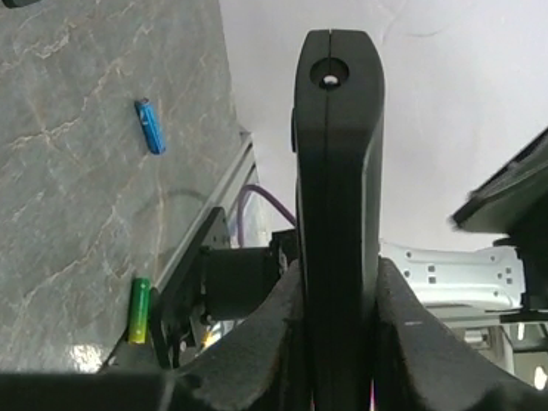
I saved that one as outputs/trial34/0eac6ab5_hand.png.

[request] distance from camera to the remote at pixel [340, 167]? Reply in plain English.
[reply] The estimated depth of the remote at pixel [340, 167] from the camera is 8.2 cm.
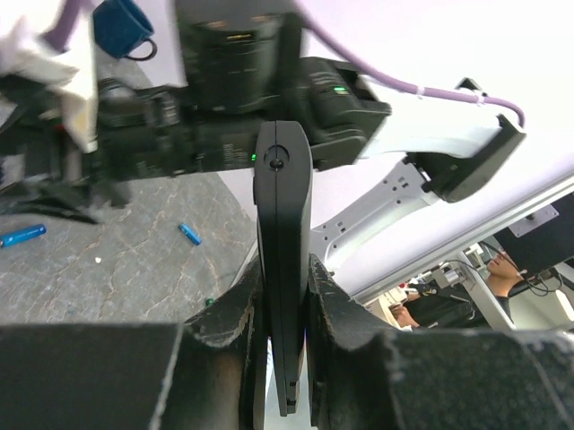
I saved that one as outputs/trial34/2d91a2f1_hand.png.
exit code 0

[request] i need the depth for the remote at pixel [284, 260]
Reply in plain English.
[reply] The range from the camera to the remote at pixel [284, 260] is 8.9 cm.
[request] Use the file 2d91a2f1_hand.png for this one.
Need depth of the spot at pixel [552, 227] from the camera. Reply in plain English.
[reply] The camera's distance to the spot at pixel [552, 227] comes out to 90.3 cm.
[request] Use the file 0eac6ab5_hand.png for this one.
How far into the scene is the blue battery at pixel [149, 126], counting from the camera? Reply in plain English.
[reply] The distance from the camera to the blue battery at pixel [149, 126] is 43.2 cm.
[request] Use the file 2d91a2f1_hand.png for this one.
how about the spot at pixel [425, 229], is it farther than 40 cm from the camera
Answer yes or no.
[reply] yes
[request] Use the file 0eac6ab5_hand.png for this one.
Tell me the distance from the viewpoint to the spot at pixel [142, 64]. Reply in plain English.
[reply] The camera sees the spot at pixel [142, 64] at a depth of 44.0 cm.
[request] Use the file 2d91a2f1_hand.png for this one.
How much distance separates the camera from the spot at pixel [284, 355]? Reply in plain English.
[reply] The distance from the camera to the spot at pixel [284, 355] is 11.9 cm.
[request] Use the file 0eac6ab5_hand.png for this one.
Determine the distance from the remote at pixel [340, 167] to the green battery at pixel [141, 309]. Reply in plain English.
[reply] The vector from the remote at pixel [340, 167] to the green battery at pixel [141, 309] has a length of 33.6 cm.
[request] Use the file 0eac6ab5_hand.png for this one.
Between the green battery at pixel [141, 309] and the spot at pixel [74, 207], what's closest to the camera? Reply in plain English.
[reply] In the depth comparison of the green battery at pixel [141, 309] and the spot at pixel [74, 207], the closer one is the spot at pixel [74, 207].
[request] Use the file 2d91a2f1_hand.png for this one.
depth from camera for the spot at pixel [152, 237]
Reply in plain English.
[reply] The depth of the spot at pixel [152, 237] is 46.4 cm.
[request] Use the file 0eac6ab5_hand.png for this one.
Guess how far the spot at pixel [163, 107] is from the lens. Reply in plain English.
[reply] The camera sees the spot at pixel [163, 107] at a depth of 48.0 cm.
